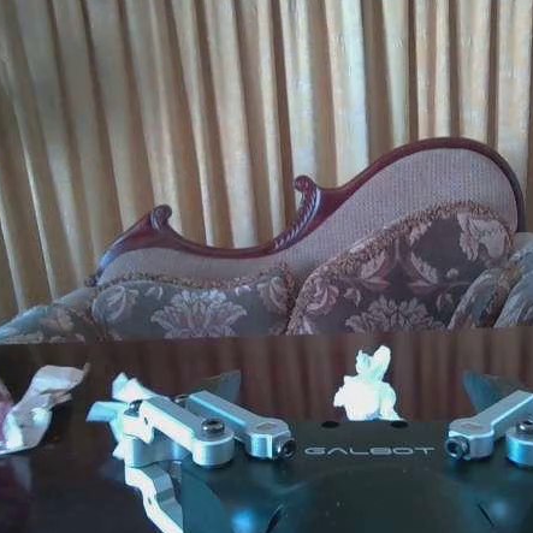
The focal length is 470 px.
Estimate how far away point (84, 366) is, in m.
0.585
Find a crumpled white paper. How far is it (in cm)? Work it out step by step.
Position in the image: (368, 386)
Endpoints: (337, 391), (387, 383)
Size in the image = √((387 - 337)² + (391 - 383)²) = 51 px
Physical size ≈ 4.7 cm
Depth = focal length · physical size / size in the image = 470 · 4.7 / 51 = 43.3 cm
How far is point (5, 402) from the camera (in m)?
0.401
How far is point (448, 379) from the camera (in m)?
0.498
